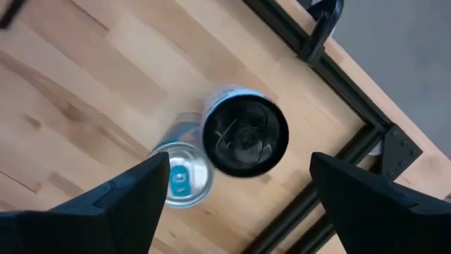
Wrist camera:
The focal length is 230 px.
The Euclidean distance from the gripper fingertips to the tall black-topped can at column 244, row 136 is 36 millimeters.
